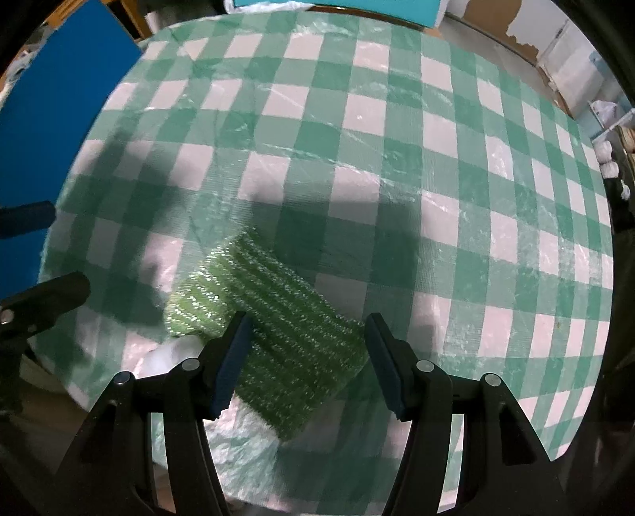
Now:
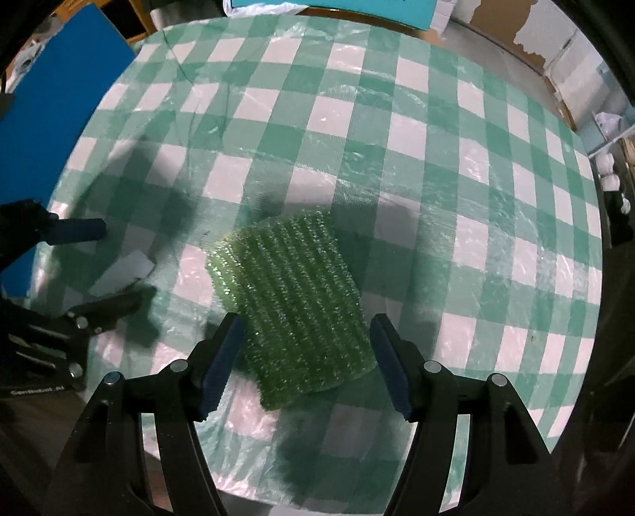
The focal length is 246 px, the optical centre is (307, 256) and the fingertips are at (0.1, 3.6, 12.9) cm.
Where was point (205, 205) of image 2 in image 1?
[241, 207]
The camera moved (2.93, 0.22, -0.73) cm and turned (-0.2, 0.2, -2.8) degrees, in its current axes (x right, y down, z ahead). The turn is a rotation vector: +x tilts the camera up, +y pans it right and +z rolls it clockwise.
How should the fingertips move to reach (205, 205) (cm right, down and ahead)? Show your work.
Same point in image 1: (241, 207)
Lens distortion: too large to triangulate
Estimated depth ≈ 15.2 cm
Right of the camera ≈ -6.8 cm
Down from the camera ≈ -3.5 cm
From the fingertips = (right, down, depth) − fingertips = (-6.8, -3.5, 15.2) − (0.1, 3.6, 12.9) = (-6.9, -7.1, 2.3) cm
Would the fingertips close on that exact spot? no
